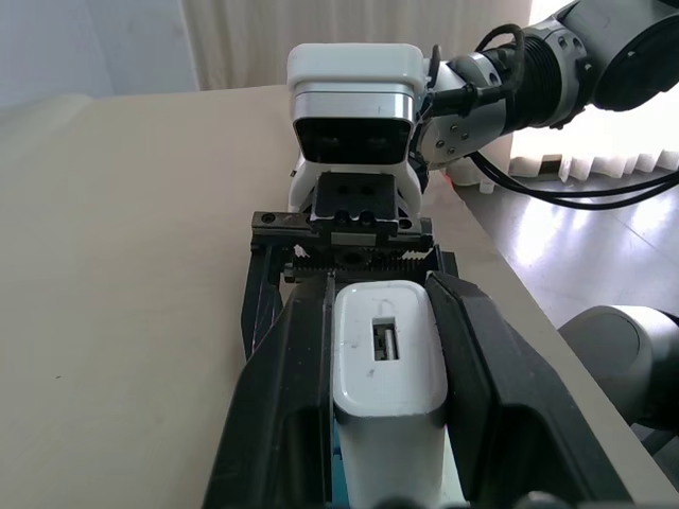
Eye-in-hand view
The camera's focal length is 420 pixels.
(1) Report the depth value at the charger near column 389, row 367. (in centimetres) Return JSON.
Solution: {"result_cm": 7.6}
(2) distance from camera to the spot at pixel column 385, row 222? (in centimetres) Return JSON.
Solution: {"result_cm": 17.3}
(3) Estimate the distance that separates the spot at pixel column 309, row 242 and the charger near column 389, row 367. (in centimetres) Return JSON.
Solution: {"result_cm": 11.7}
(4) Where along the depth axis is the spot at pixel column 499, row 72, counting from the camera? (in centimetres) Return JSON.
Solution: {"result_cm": 26.4}
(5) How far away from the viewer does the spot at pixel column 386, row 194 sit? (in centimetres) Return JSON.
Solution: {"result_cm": 17.9}
